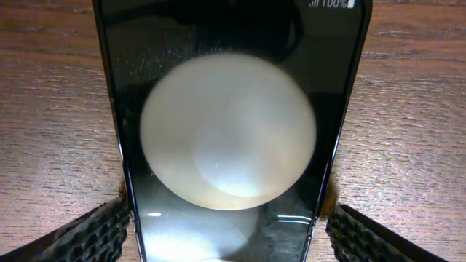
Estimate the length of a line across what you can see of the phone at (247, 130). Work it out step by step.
Real size ≈ 7.7 cm
Edge pixels: (116, 130), (340, 130)
Size in pixels = 340 - 116 = 224 px
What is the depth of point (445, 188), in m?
0.10
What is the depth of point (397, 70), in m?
0.08
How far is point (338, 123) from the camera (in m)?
0.08
